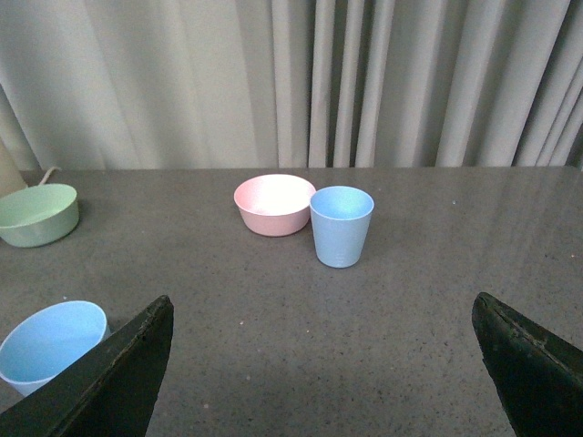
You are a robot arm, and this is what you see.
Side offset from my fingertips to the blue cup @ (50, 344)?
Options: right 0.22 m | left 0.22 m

left 0.22 m

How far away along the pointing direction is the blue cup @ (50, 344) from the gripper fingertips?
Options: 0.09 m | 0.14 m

0.14 m

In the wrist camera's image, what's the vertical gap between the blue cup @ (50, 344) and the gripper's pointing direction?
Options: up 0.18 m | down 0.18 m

down 0.18 m

